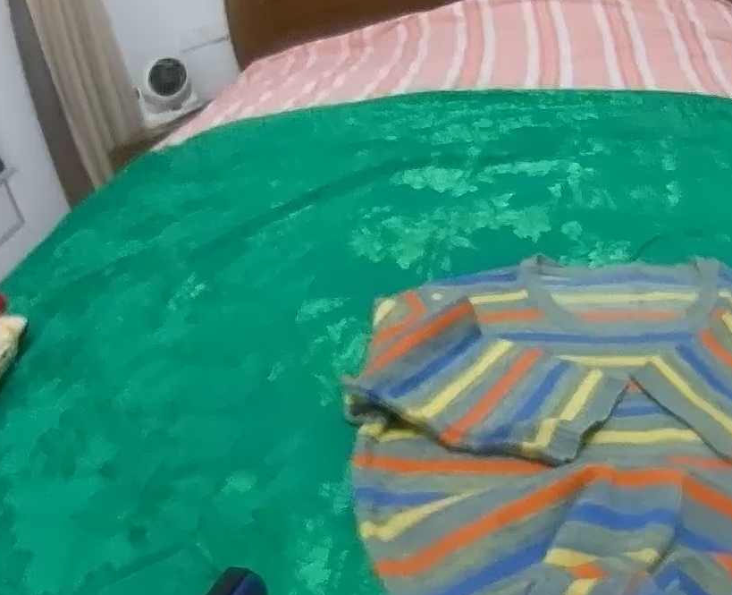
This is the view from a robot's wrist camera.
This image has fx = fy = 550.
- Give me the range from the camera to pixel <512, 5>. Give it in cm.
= 133.8
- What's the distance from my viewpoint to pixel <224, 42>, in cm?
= 188.8
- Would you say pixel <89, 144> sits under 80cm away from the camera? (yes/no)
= No.
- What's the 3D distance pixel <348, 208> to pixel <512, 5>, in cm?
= 106.1
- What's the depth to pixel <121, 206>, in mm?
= 911
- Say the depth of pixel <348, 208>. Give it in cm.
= 65.1
